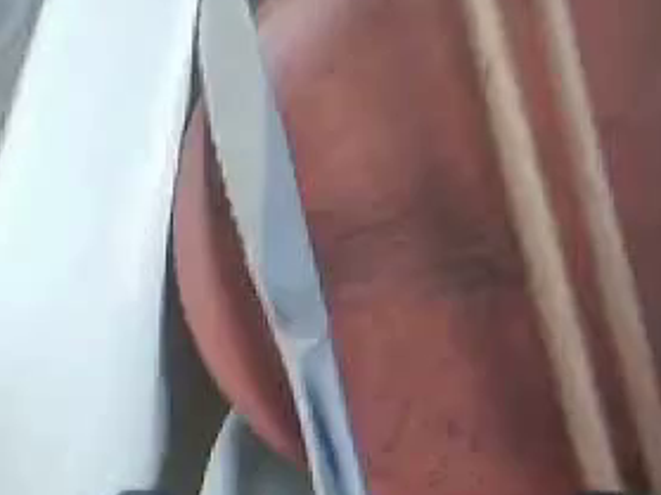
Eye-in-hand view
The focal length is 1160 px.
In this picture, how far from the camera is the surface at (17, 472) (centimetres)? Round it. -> Roughly 20 cm from the viewpoint.
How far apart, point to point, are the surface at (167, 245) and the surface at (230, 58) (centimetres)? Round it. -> Roughly 5 cm.
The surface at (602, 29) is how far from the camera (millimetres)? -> 271 mm or so.
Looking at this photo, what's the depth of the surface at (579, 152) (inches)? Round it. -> About 10 in from the camera.
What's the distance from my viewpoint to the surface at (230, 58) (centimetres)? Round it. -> Estimated at 28 cm.
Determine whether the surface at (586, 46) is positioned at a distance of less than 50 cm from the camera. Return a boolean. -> true
